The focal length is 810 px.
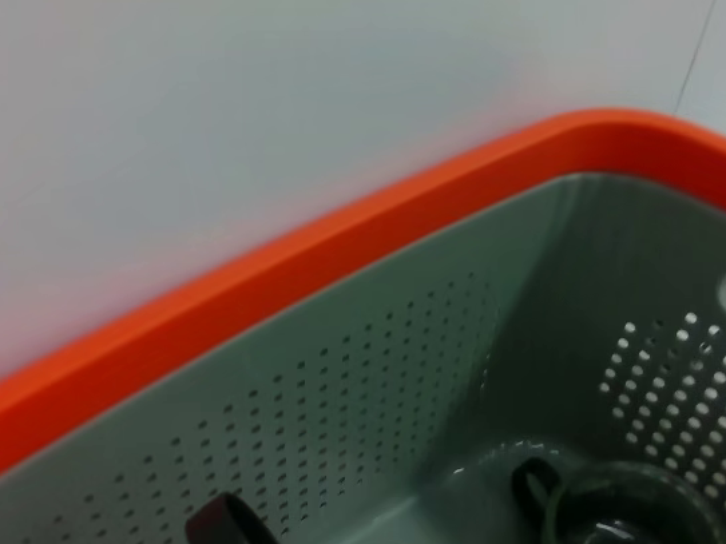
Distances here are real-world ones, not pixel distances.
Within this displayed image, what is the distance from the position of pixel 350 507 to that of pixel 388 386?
76mm

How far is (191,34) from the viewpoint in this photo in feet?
0.655

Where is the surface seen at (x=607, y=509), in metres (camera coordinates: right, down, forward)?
(0.111, 0.108, 0.373)

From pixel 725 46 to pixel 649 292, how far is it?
145 millimetres

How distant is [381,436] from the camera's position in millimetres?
349

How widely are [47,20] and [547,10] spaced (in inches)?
6.95

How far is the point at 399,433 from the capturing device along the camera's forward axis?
0.359 metres

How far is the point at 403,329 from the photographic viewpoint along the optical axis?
310 mm

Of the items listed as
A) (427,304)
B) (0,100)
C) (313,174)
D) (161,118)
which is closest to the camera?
(0,100)

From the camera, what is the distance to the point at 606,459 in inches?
15.96

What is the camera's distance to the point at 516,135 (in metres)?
0.298

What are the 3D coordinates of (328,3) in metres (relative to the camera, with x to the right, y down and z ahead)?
(-0.009, -0.072, 0.221)

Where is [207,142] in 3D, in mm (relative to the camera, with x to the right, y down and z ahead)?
(-42, -35, 220)

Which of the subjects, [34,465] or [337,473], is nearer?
[34,465]

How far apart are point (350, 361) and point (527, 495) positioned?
132 millimetres

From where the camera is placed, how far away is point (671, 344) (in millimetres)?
347

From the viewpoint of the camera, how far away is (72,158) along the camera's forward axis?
197 mm

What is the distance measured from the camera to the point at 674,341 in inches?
13.60

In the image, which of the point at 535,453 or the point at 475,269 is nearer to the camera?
the point at 475,269

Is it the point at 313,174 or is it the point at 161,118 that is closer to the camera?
the point at 161,118

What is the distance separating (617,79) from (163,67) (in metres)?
0.213

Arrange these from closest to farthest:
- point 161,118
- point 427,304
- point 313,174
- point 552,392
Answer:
point 161,118 → point 313,174 → point 427,304 → point 552,392

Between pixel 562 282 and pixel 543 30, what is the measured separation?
111 mm
